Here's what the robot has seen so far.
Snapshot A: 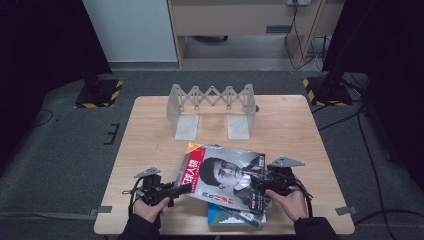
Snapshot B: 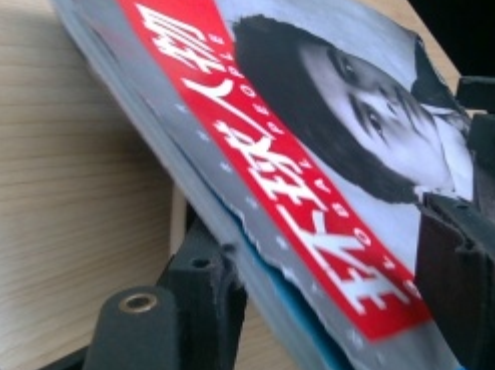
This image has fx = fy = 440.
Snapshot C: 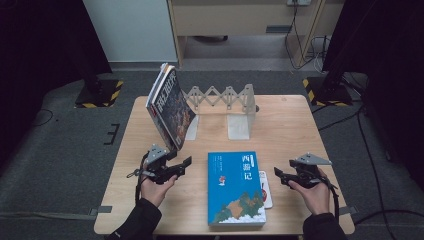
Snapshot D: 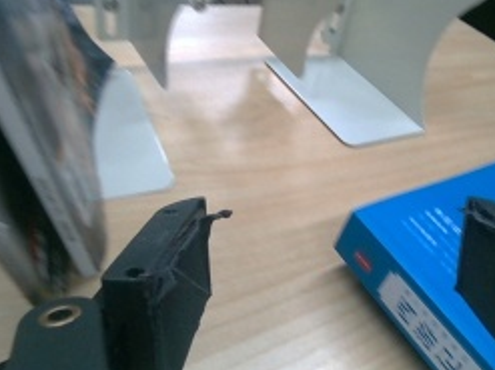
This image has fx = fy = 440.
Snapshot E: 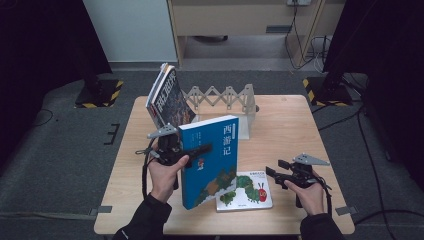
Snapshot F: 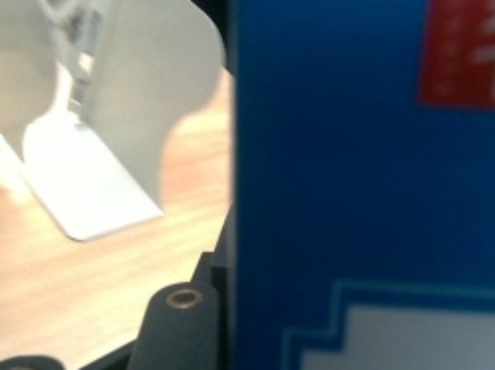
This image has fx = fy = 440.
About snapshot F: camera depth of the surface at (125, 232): 37.0 cm.
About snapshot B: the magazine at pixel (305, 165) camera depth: 15.5 cm.
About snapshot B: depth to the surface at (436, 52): 53.7 cm.
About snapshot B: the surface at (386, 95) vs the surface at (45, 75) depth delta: 4.2 cm.
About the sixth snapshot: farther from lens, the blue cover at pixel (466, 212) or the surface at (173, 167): The surface at (173, 167).
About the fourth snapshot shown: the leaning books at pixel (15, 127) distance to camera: 14.1 cm.
